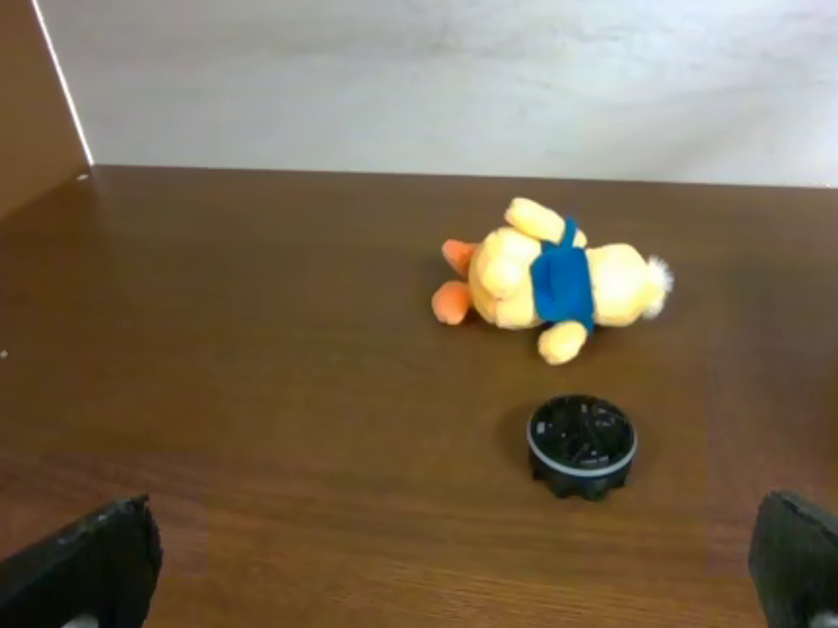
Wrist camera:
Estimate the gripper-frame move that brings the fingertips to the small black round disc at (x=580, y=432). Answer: right by 0.058 m, then down by 0.117 m, then forward by 0.177 m
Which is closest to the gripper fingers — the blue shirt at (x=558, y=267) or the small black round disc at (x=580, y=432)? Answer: small black round disc
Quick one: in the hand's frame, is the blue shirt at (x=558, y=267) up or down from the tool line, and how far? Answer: down by 0.071 m
